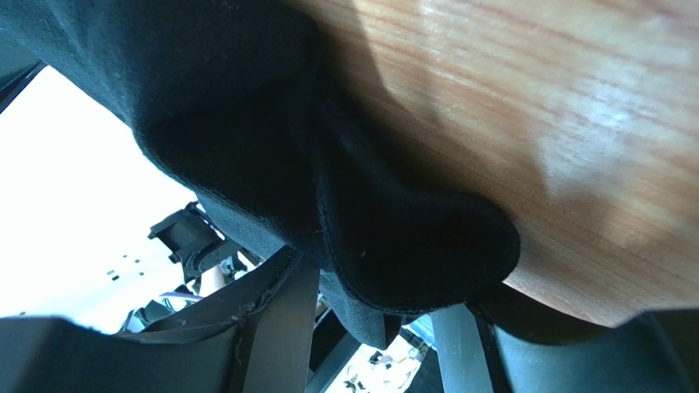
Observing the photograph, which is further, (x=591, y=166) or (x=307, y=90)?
(x=307, y=90)

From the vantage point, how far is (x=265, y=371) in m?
0.084

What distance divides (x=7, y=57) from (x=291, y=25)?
0.231 m

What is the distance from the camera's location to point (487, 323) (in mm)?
74

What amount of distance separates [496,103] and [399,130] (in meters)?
0.034

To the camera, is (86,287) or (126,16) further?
(86,287)

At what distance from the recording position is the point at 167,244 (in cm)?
56.0

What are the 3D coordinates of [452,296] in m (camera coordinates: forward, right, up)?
(0.090, 0.022, -0.021)

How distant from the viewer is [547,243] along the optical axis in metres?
0.085

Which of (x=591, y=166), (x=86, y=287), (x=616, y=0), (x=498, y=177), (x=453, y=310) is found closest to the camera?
(x=616, y=0)

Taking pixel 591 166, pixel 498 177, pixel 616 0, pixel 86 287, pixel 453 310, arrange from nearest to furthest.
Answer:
pixel 616 0 → pixel 591 166 → pixel 498 177 → pixel 453 310 → pixel 86 287

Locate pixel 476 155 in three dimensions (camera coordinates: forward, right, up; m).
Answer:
(0.076, 0.023, 0.007)

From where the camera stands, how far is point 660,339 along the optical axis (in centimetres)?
3.2

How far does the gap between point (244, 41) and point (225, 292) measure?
5.3cm

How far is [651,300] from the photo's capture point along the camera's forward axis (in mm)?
73

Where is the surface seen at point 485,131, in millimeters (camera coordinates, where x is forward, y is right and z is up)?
(67, 21, 10)

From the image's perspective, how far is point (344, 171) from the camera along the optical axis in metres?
0.091

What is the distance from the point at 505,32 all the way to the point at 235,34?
0.046 meters

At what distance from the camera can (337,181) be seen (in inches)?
3.54

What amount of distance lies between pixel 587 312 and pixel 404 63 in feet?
0.254

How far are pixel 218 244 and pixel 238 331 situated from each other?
52.9 cm

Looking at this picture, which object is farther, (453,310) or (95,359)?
(453,310)

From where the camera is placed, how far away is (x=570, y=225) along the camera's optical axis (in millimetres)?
72
